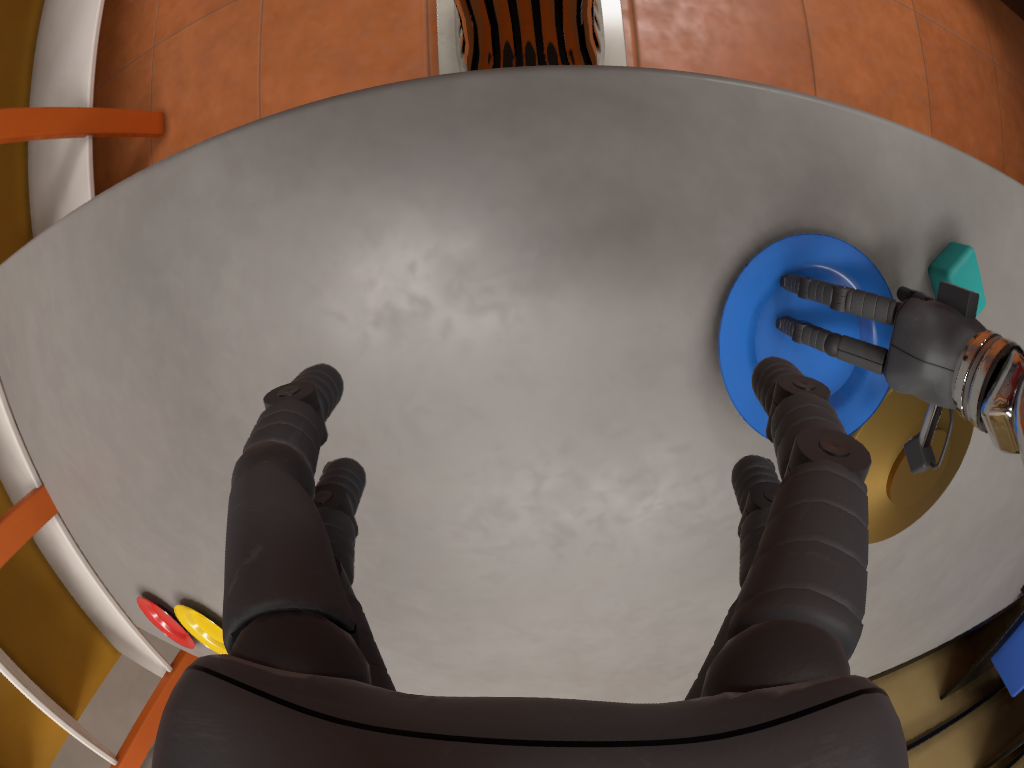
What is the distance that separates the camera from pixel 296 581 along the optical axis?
0.047m

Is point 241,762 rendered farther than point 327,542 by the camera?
No

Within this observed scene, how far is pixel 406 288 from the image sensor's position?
1.139ft

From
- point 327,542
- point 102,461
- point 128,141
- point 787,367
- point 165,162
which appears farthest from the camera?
point 128,141

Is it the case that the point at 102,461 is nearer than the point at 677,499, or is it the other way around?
the point at 677,499

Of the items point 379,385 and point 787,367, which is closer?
point 787,367

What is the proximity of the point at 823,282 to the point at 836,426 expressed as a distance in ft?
0.857

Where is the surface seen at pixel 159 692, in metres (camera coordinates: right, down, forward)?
(-1.338, 1.171, 0.910)

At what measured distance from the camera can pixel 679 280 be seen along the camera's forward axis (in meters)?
0.325

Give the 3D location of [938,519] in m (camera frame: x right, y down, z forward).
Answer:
(0.675, 0.214, 0.407)

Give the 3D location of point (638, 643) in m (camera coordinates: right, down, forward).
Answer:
(0.184, 0.376, 0.522)

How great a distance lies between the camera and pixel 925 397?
192mm

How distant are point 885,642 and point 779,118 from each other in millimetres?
1018

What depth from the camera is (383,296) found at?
0.351 meters

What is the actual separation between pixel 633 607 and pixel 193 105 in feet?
6.376

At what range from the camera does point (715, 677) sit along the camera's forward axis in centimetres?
3.7

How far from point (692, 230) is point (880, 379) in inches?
8.95

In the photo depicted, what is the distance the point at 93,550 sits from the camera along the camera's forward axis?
0.657 m

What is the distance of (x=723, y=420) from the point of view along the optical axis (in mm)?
371

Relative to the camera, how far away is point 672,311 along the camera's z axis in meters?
0.336

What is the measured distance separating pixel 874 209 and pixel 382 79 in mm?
1264

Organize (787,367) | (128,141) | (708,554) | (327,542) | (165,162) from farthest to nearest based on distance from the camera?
(128,141) > (708,554) > (165,162) > (787,367) > (327,542)

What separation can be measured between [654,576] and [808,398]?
0.449 m
